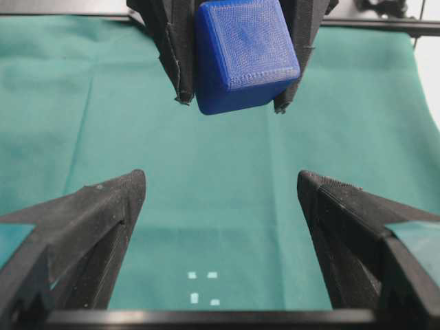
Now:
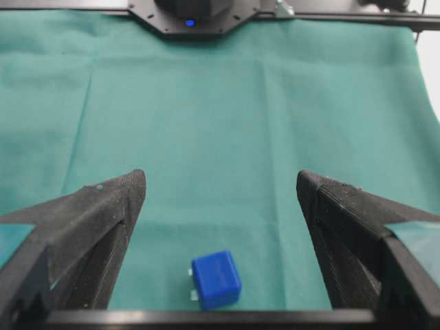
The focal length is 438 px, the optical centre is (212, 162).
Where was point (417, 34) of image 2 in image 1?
[415, 39]
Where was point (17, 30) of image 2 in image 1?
[18, 35]
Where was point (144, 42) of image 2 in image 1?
[145, 47]
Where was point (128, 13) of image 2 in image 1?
[128, 18]
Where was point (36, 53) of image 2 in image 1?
[37, 58]
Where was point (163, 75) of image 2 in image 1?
[163, 80]
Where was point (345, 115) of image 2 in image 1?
[344, 120]
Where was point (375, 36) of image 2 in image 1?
[373, 42]
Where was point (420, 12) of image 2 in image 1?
[418, 18]
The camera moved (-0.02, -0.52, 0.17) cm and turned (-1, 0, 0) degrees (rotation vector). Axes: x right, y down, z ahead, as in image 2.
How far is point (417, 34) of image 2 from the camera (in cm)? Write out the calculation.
Match in image 1: (415, 39)
Lens distortion: small
With the camera's turn undone = (415, 39) rotated by (1, 0, 0) degrees = (416, 31)
Shift in y = 31 − 34 = -3 px, too small to triangulate
Estimated depth ≈ 67.7 cm
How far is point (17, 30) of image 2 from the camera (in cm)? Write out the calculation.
Match in image 1: (18, 35)
Lens distortion: small
With the camera's turn undone = (18, 35) rotated by (1, 0, 0) degrees = (17, 27)
Shift in y = 27 − 30 = -3 px, too small to triangulate
Estimated depth ≈ 63.7 cm
